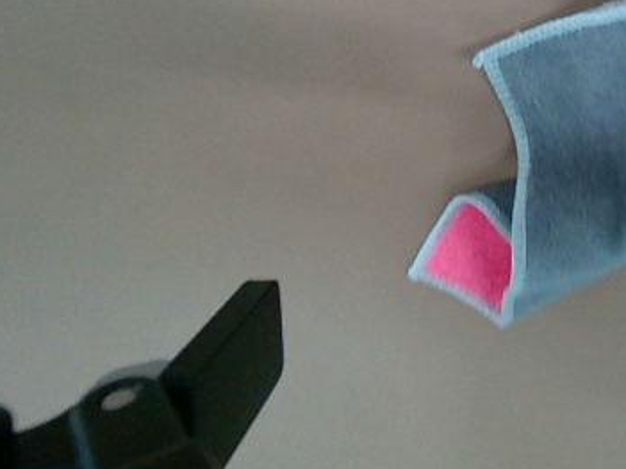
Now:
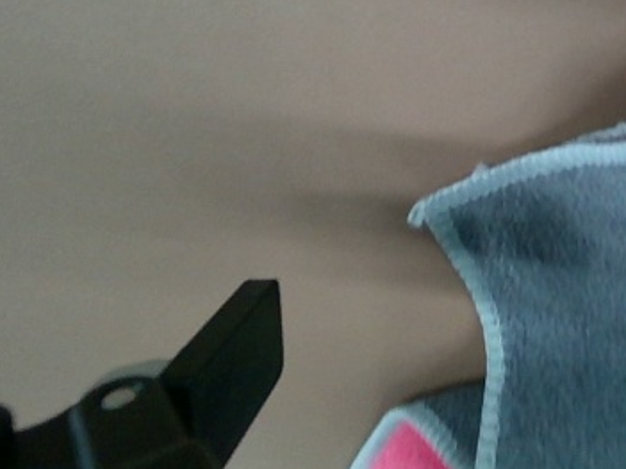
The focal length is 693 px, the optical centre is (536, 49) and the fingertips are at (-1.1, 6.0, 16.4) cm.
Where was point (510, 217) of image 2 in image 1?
[536, 64]
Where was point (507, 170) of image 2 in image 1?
[534, 32]
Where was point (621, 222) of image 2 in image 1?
[604, 63]
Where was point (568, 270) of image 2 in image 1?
[570, 98]
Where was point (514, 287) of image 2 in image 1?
[536, 112]
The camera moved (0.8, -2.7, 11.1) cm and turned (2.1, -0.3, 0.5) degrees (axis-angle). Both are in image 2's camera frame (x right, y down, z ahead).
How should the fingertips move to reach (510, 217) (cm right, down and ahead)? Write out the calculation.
Match in image 1: (536, 64)
Lens distortion: small
With the camera's turn undone = (536, 64) rotated by (-2.1, 0.3, -0.5) degrees = (540, 89)
Parallax in y = 89 - 217 = -128 px
Pixels from centre = 89 - 49 = 40 px
Depth = (focal length * move down - pixels from centre * move ahead) / parallax = (693 * (-2.7) - 40 * 11.1) / (-128) = (-1871.1 - 444) / (-128) = -2315.1 / (-128) = 18.1 cm
Right of the camera = (x - centre x) * depth / focal length = (510 - 536) * 18.1 / 693 = -0.7 cm
Down from the camera = (y - centre y) * depth / focal length = (217 - 49) * 18.1 / 693 = 4.4 cm
From the fingertips = (right, down, depth) - fingertips = (-0.7, 4.4, 18.1) - (-1.1, 6.0, 16.4) = (0.4, -1.6, 1.7) cm
Between the fingers? no
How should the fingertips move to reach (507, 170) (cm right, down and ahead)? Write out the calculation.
Match in image 1: (534, 32)
Lens distortion: small
With the camera's turn undone = (534, 32) rotated by (-2.1, 0.3, -0.5) degrees = (538, 57)
Parallax in y = 57 - 170 = -113 px
Pixels from centre = 57 - 49 = 8 px
Depth = (focal length * move down - pixels from centre * move ahead) / parallax = (693 * (-2.7) - 8 * 11.1) / (-113) = (-1871.1 - 88.8) / (-113) = -1959.9 / (-113) = 17.3 cm
Right of the camera = (x - centre x) * depth / focal length = (507 - 536) * 17.3 / 693 = -0.7 cm
Down from the camera = (y - centre y) * depth / focal length = (170 - 49) * 17.3 / 693 = 3.0 cm
From the fingertips = (right, down, depth) - fingertips = (-0.7, 3.0, 17.3) - (-1.1, 6.0, 16.4) = (0.4, -3.0, 0.9) cm
Between the fingers? no
